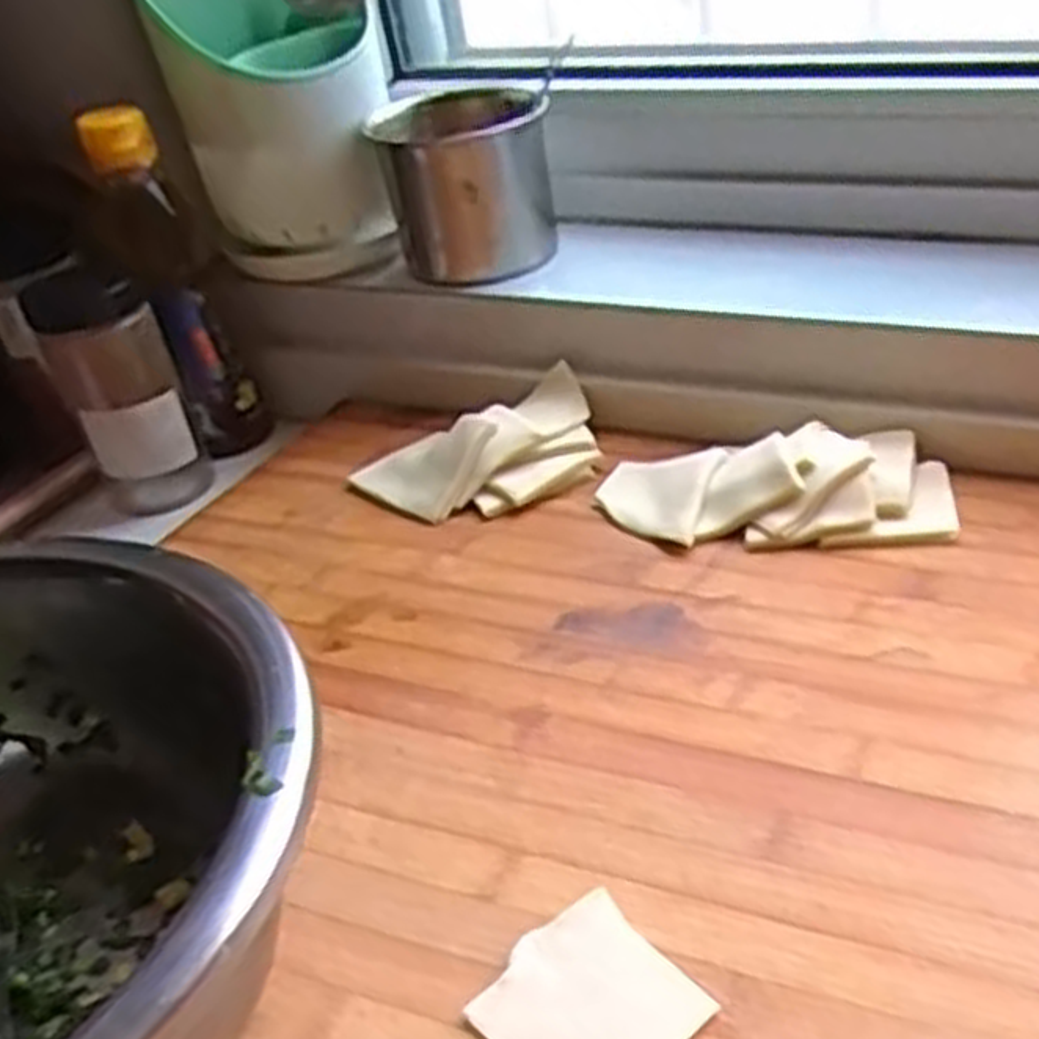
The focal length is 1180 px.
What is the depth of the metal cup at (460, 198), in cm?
65.8
